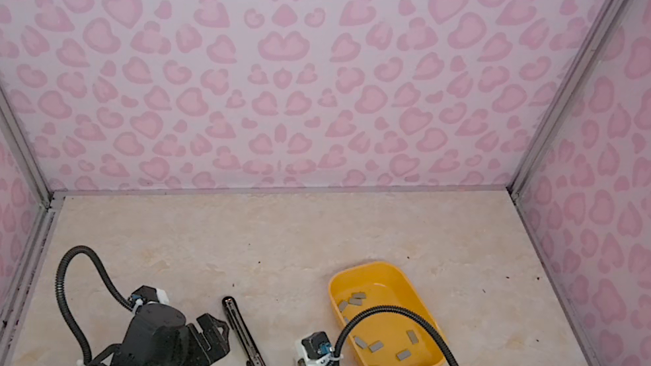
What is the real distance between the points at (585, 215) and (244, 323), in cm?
75.0
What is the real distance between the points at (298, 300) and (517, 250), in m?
0.527
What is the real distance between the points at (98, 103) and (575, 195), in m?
1.052
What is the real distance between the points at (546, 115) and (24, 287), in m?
1.218
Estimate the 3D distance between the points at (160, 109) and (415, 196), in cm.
64.9
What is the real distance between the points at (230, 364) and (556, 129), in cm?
87.9
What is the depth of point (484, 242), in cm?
113.6
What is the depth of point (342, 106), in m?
1.089
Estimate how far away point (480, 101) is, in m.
1.084
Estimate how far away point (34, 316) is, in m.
1.026
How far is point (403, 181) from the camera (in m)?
1.260
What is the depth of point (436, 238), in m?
1.142
